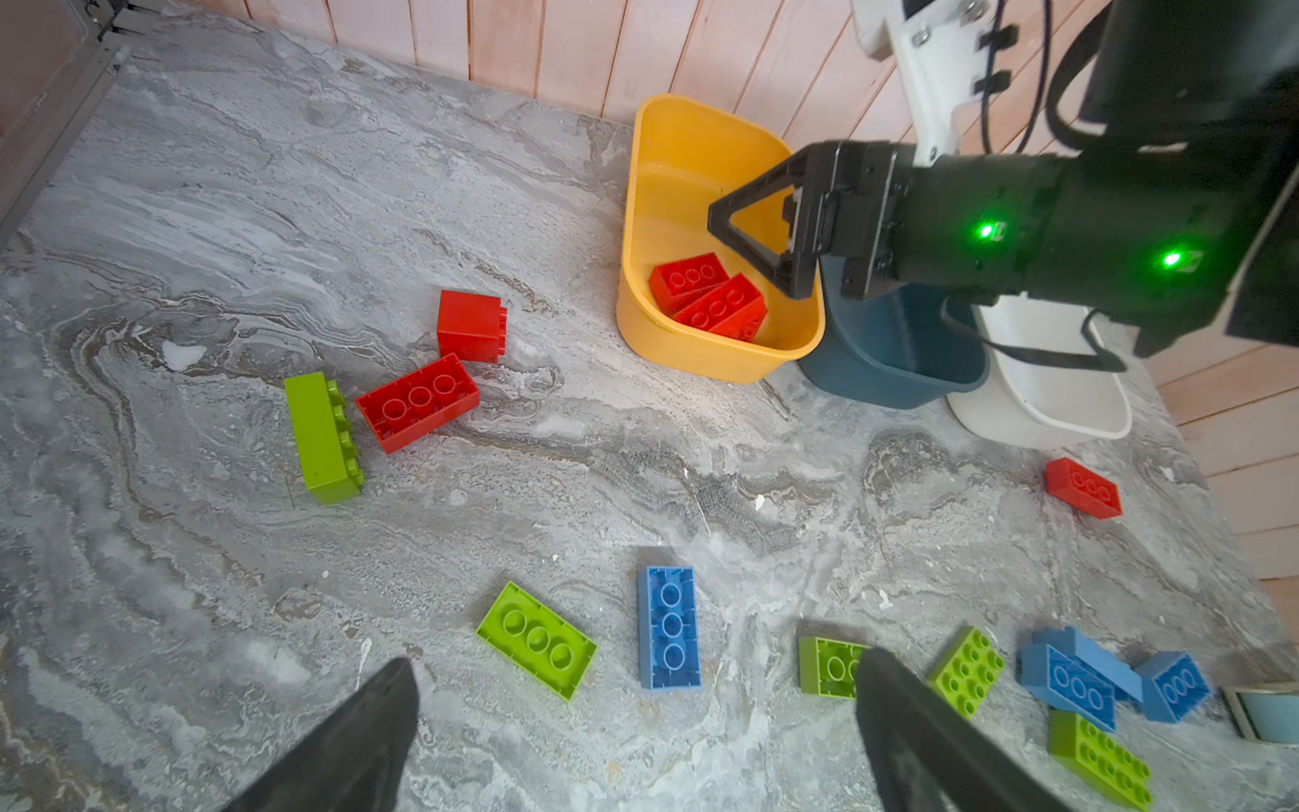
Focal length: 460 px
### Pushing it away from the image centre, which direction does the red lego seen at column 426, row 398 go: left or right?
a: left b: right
a: left

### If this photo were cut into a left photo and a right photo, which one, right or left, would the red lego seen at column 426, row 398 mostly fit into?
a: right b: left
b: left

